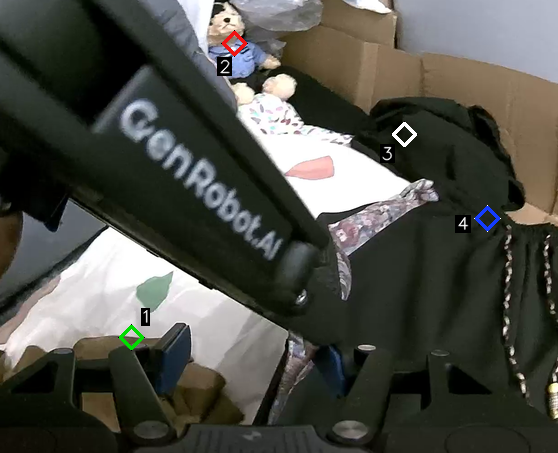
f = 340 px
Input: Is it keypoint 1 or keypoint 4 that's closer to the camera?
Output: keypoint 1
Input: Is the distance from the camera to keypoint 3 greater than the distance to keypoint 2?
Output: No.
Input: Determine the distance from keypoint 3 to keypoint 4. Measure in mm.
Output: 185
